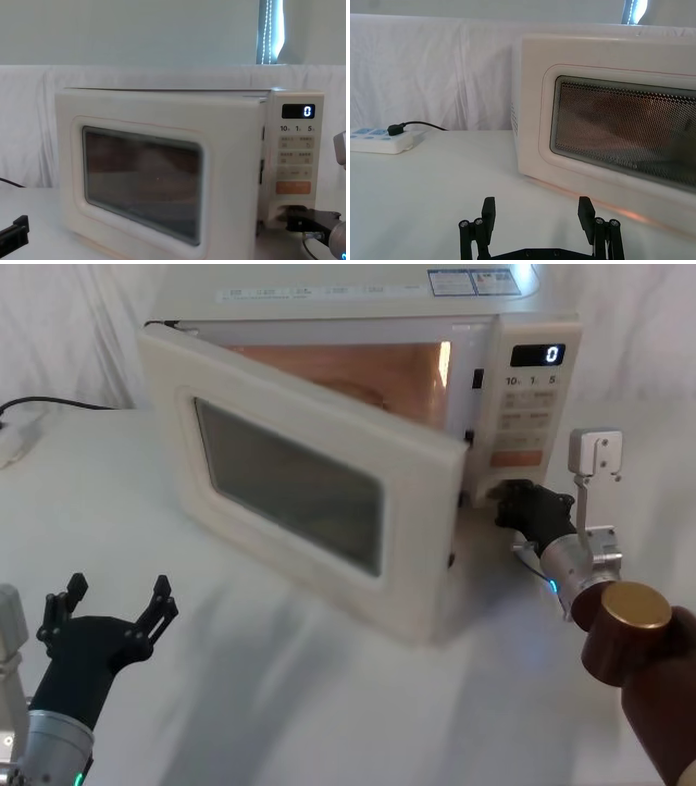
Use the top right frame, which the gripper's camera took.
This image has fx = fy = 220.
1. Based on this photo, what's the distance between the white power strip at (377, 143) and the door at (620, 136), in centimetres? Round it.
About 50 centimetres.
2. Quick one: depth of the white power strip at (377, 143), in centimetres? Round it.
48 centimetres or so.
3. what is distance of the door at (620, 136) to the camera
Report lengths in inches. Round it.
It's roughly 12 inches from the lens.
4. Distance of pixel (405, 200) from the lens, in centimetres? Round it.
34 centimetres or so.
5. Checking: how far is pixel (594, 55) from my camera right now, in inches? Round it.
Approximately 11 inches.
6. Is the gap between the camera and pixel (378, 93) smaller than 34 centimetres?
Nope.
